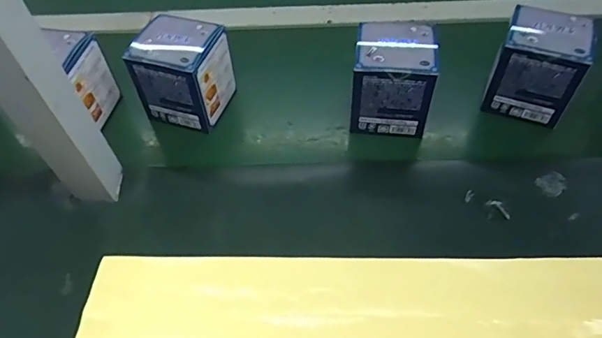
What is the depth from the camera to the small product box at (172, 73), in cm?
49.9
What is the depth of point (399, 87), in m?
0.44
